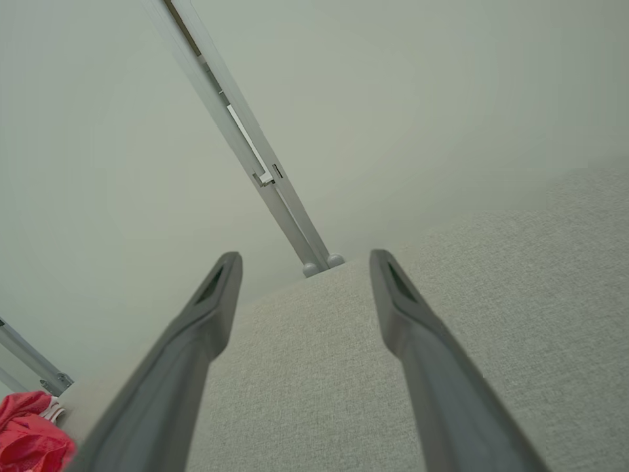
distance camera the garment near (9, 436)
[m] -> Estimated at 0.386 meters.
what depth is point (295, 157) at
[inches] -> Looks like 27.8 inches.
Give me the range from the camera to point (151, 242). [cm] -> Maybe 82.1 centimeters.
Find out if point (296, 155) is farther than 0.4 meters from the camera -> yes
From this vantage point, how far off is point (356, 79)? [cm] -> The camera is 63.7 centimeters from point (356, 79).
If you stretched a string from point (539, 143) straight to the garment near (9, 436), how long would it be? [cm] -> Roughly 101.4 centimeters.
